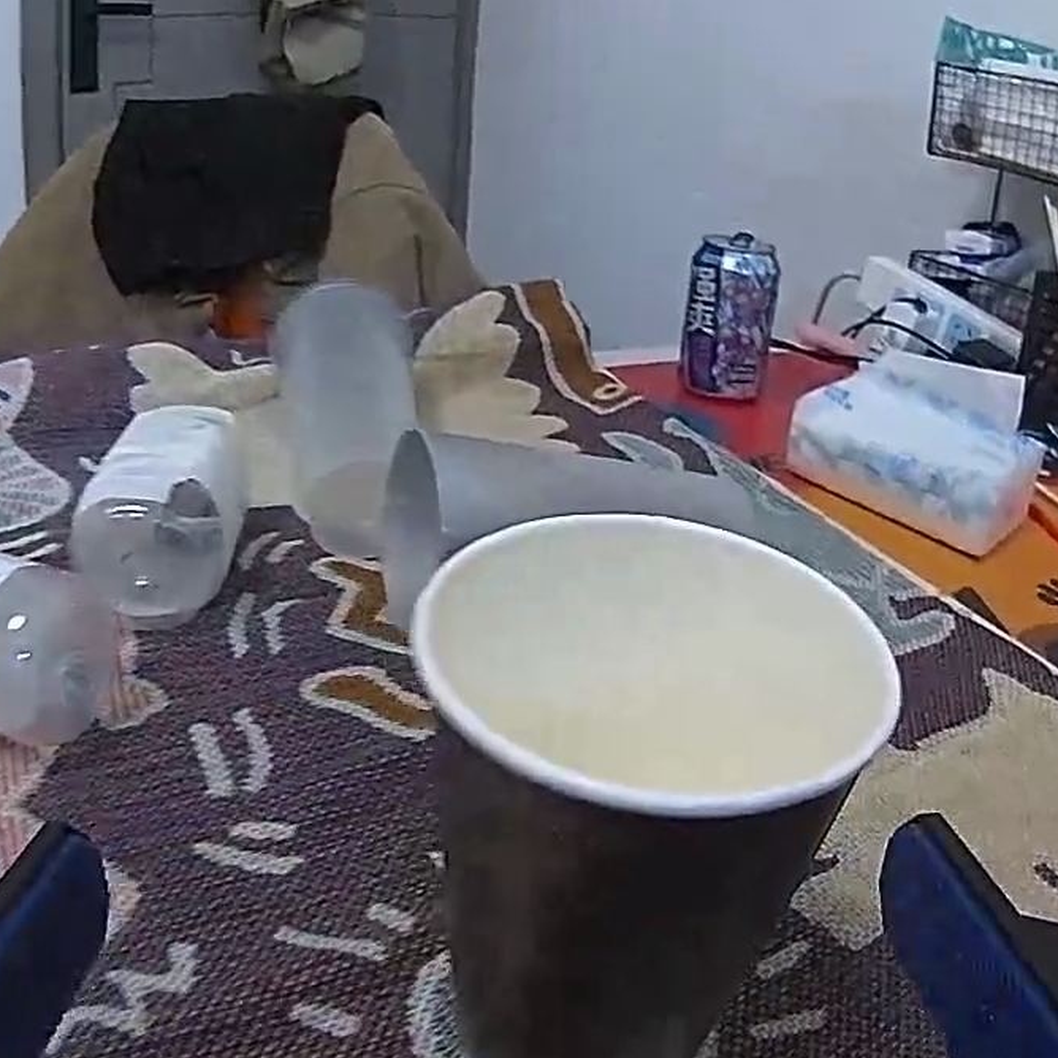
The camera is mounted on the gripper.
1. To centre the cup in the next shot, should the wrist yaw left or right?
Left
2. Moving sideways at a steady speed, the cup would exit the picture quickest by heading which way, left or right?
Left
